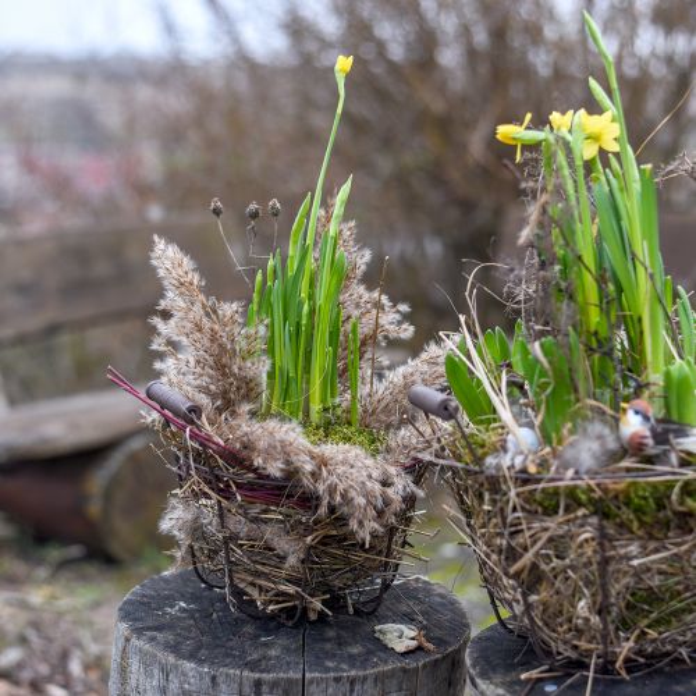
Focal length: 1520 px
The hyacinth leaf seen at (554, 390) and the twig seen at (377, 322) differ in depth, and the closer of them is the hyacinth leaf.
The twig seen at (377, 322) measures 3 millimeters across.
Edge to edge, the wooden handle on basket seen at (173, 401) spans 15 millimeters.
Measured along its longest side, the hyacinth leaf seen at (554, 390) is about 73 millimeters.
